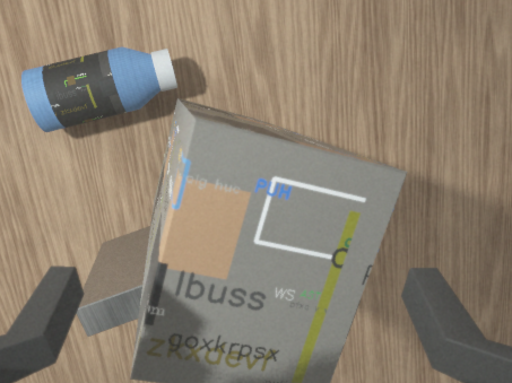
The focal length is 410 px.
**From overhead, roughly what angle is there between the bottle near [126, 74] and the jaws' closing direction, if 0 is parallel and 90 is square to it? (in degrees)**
approximately 13°

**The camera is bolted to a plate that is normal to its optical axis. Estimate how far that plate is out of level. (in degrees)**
approximately 18°

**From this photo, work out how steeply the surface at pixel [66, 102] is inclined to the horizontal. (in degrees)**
approximately 15°

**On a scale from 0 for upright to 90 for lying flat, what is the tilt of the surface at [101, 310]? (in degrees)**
approximately 90°

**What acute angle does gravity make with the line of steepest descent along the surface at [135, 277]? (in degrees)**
approximately 0°

